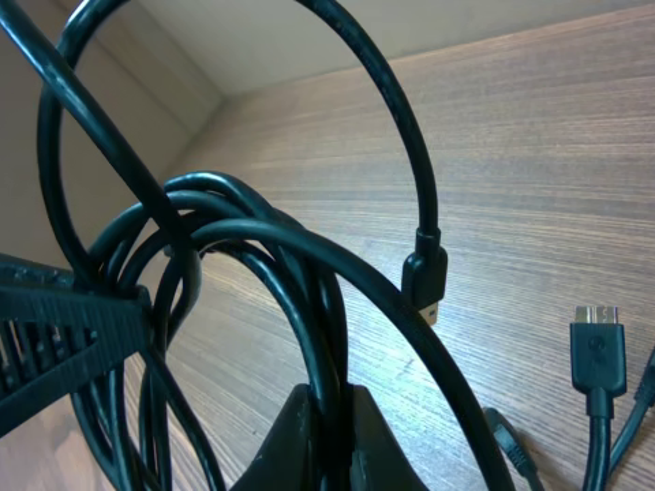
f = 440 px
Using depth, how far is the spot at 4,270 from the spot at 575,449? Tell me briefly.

Just about 27 centimetres.

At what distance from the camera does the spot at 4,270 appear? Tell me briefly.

About 14 centimetres.

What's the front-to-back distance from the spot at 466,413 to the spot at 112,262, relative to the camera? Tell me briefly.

Close to 5 centimetres.

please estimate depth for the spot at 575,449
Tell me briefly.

Depth: 23 centimetres.

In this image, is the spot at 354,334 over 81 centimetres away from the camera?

Nope

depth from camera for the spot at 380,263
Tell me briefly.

Estimated at 39 centimetres.

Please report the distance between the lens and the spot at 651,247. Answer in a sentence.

The spot at 651,247 sits about 26 centimetres away.

